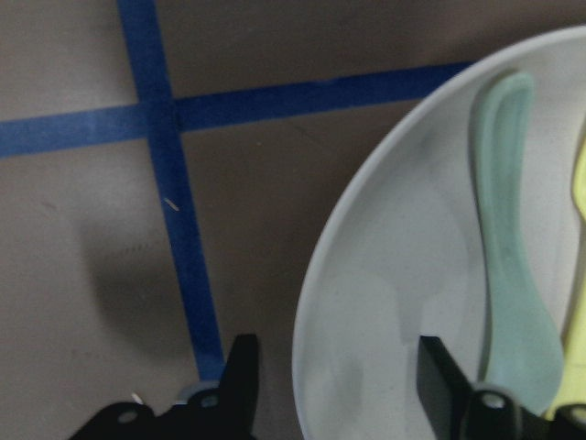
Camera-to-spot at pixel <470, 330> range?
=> 18.9 cm
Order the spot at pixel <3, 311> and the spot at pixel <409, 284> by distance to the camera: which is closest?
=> the spot at pixel <3, 311>
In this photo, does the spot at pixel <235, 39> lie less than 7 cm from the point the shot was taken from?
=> no
